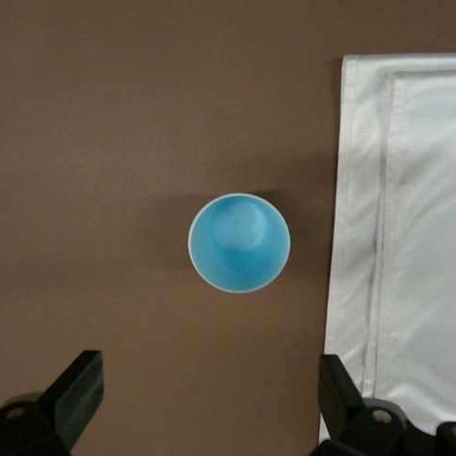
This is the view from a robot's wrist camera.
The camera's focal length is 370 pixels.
Question: What is the position of the blue cup expressed in the camera frame? Axes: x forward, y right, z down. Answer in cm.
Answer: (35.9, 0.4, 0.8)

